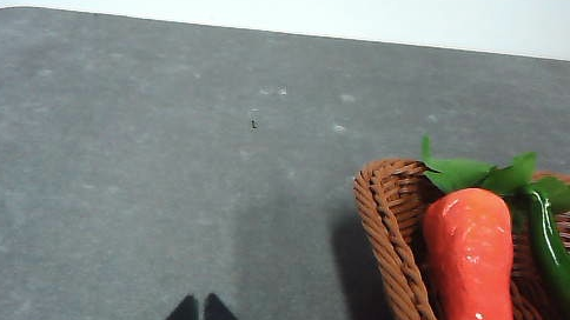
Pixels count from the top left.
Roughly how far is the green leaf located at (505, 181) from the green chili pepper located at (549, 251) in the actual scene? 4.1 centimetres.
